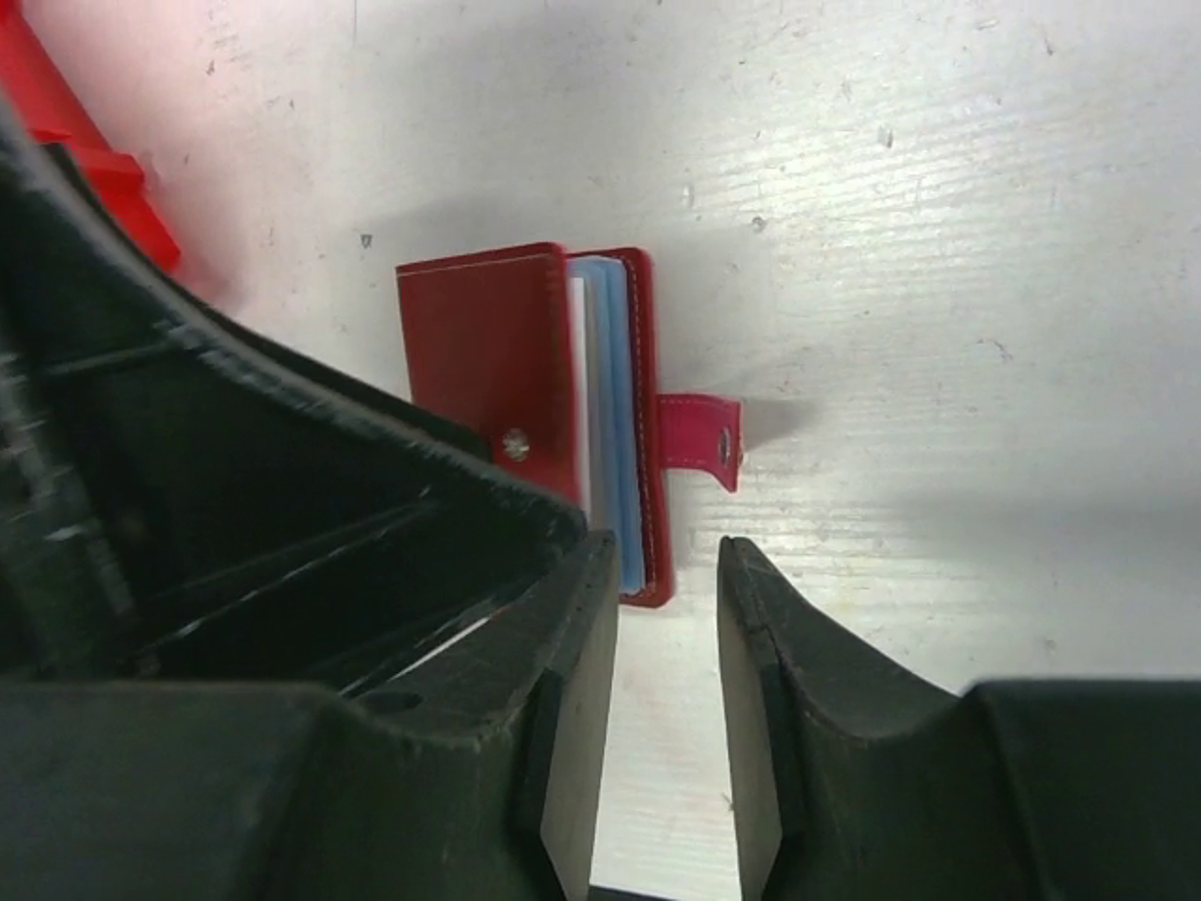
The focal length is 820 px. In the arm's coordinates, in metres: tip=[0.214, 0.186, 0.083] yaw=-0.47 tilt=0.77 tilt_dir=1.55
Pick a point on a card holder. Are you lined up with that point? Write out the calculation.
Card holder: pixel (485, 314)
Going straight down, the gripper lands at: (783, 463)
Gap right in the picture: about -0.075 m
Gap up in the picture: about 0.040 m
Picture right, in the arm's axes = (cos(yaw), sin(yaw)) = (cos(-0.47), sin(-0.47)) = (0.892, -0.453)
Picture up, in the arm's axes = (-sin(yaw), cos(yaw)) = (0.453, 0.892)
Move = gap right * picture right + gap up * picture up = -0.075 * (0.892, -0.453) + 0.040 * (0.453, 0.892) = (-0.049, 0.070) m
New position = tip + move = (0.214, 0.186) + (-0.049, 0.070) = (0.165, 0.256) m
Distance to move = sqrt((-0.049)^2 + 0.070^2) = 0.085 m
Lined up (within 0.02 m)? 0.085 >= 0.02, so no
